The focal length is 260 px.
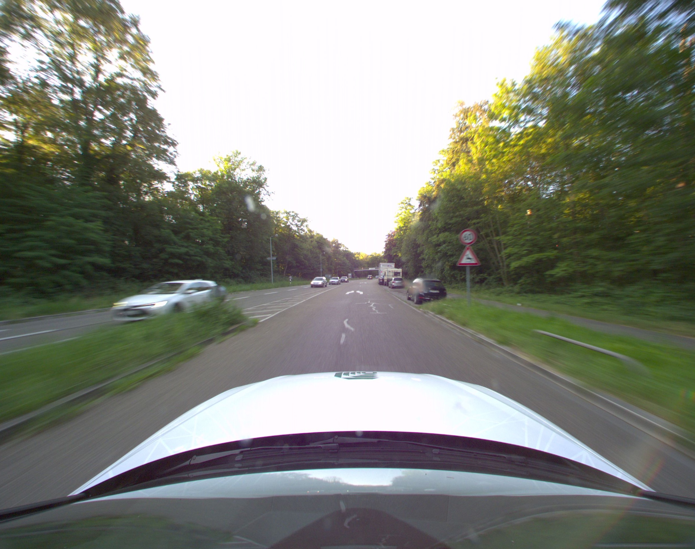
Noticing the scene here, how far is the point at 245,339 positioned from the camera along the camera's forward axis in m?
6.35

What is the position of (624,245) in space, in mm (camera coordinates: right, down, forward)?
(14245, -1419, 13614)

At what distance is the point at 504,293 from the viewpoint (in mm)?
16416

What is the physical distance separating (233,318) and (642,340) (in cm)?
933

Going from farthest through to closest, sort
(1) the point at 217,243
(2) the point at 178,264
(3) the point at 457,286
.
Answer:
(1) the point at 217,243 → (2) the point at 178,264 → (3) the point at 457,286

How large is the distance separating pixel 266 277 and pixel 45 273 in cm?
3613

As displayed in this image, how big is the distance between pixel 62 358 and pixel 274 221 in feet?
131

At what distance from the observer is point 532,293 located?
1582cm

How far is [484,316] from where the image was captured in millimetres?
7415

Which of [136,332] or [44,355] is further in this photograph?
[136,332]

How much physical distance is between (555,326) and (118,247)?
1149 inches

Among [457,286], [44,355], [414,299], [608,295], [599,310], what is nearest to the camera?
[44,355]

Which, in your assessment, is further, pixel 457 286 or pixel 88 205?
pixel 457 286

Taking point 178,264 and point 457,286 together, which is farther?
point 178,264

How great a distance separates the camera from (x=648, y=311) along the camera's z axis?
8282 millimetres

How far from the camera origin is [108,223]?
70.1 feet

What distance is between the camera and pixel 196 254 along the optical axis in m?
26.6

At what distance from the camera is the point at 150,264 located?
24665 millimetres

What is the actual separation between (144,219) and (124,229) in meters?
5.48

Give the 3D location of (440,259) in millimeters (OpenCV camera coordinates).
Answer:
(9967, -1521, 29515)

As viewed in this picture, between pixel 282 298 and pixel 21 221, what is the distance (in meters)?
19.2

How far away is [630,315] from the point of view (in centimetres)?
851

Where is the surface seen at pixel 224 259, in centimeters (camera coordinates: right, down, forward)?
(-1563, -168, 3181)
